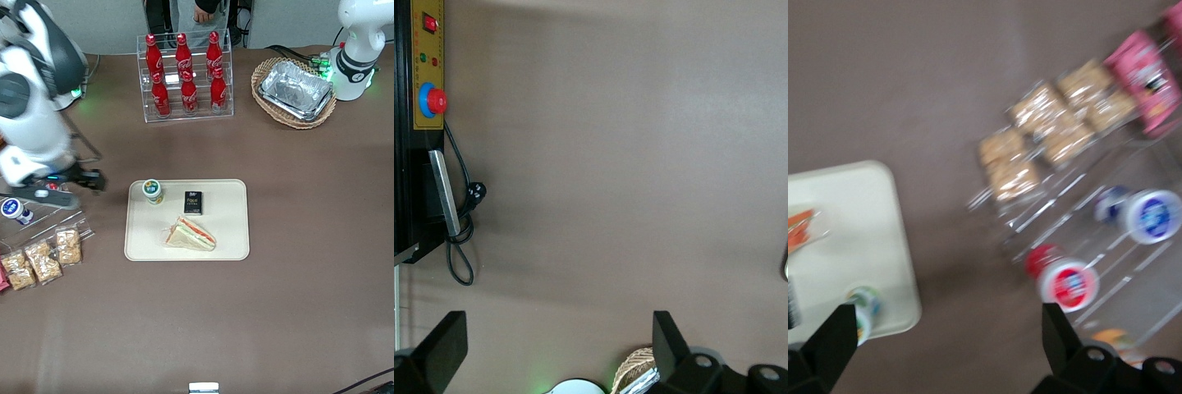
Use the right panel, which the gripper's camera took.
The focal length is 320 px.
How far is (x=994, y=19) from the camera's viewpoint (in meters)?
0.454

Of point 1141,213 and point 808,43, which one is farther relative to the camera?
point 808,43

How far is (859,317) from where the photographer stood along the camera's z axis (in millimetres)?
438

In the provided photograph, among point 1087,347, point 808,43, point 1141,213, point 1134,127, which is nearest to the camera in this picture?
point 1087,347

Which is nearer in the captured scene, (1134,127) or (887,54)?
(887,54)

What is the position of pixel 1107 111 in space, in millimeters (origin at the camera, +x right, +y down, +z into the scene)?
(168, -117, 439)

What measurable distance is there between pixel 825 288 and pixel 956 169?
0.267m

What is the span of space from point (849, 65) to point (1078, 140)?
336 mm

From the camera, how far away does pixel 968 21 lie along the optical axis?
1.475ft

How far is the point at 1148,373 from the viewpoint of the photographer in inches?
3.57

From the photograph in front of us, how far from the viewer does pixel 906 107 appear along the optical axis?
452mm

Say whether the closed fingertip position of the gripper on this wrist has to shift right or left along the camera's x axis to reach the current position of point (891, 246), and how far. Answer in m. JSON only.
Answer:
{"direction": "left", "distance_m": 0.124}

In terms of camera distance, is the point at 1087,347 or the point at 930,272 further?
the point at 930,272

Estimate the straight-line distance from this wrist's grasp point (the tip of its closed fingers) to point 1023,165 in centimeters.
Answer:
30.8

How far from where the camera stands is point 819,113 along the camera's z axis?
1.434 ft

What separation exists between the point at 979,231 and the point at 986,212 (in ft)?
0.101

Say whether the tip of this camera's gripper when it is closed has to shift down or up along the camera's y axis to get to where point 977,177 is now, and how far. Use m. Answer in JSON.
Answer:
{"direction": "up", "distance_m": 0.083}

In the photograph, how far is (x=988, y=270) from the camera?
1.625 ft

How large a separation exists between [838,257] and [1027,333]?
32.0 cm

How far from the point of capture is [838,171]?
44.8cm

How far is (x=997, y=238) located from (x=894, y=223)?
0.520 feet

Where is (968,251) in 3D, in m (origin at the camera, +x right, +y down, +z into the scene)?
(-0.025, 0.084, 0.488)

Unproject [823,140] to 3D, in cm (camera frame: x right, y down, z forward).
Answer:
(-23.1, -8.2, 44.2)

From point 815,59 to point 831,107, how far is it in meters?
0.067

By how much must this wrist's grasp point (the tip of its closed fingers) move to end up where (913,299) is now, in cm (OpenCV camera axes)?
(-9.4, 10.4, 32.8)

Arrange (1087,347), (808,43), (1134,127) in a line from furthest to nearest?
1. (1134,127)
2. (808,43)
3. (1087,347)

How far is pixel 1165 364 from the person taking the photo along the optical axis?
3.59 inches
